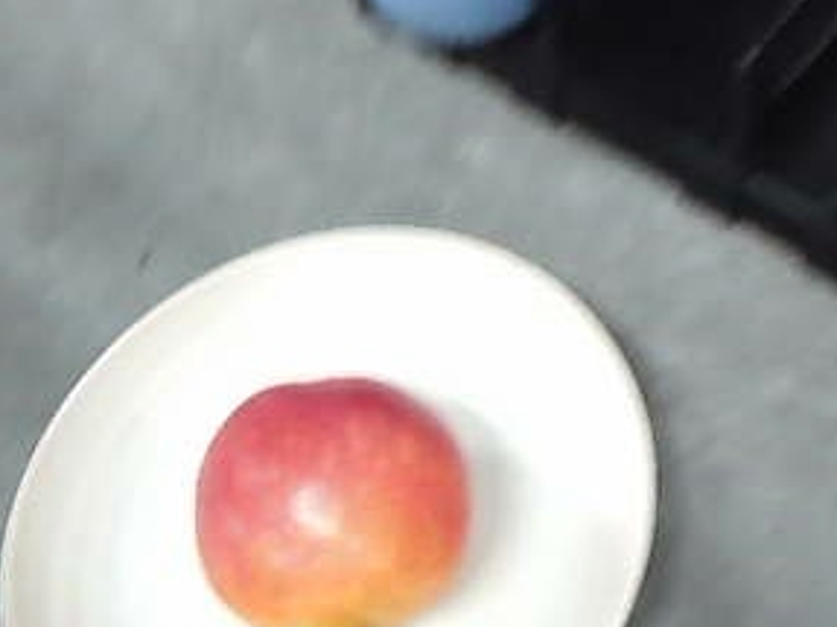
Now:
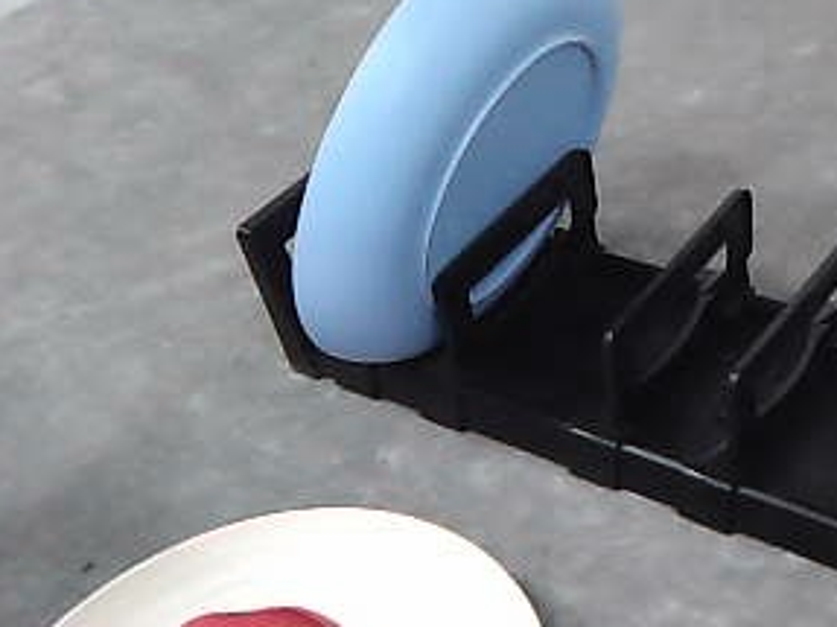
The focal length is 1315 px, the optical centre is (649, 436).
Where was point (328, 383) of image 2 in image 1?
[405, 42]
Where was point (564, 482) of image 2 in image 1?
[674, 207]
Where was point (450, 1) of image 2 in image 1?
out of view
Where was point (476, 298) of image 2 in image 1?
out of view
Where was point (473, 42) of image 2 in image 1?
out of view
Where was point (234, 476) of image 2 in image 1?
[298, 159]
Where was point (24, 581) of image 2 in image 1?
[76, 269]
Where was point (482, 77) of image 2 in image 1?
out of view
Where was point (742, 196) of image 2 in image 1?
out of view
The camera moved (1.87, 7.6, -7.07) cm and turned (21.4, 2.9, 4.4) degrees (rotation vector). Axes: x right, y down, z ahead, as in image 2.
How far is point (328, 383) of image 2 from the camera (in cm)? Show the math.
In image 1: (405, 42)
Lens distortion: small
Without the rotation = (405, 42) rotated by (-21.4, -2.9, -4.4) degrees = (335, 565)
Parallax in y = 565 - 383 = 182 px
Pixels from centre = 565 - 436 = 129 px
Depth = (focal length * move down - pixels from centre * move ahead) / parallax = (1315 * 7.6 - 129 * (-7.07)) / 182 = (9994 - (-912.03)) / 182 = 10906.03 / 182 = 59.9 cm
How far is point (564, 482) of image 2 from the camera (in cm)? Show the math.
In image 1: (674, 207)
Lens distortion: small
Without the rotation = (674, 207) rotated by (-21.4, -2.9, -4.4) degrees = (608, 705)
Parallax in y = 705 - 482 = 223 px
Pixels from centre = 705 - 436 = 269 px
Depth = (focal length * move down - pixels from centre * move ahead) / parallax = (1315 * 7.6 - 269 * (-7.07)) / 223 = (9994 - (-1901.83)) / 223 = 11895.83 / 223 = 53.3 cm
